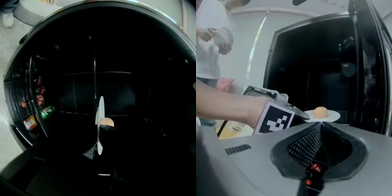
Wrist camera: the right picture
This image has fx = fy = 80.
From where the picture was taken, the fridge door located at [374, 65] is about 7.8cm away.
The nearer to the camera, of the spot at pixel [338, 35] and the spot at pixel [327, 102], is the spot at pixel [338, 35].
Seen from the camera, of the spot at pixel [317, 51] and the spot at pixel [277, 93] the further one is the spot at pixel [317, 51].
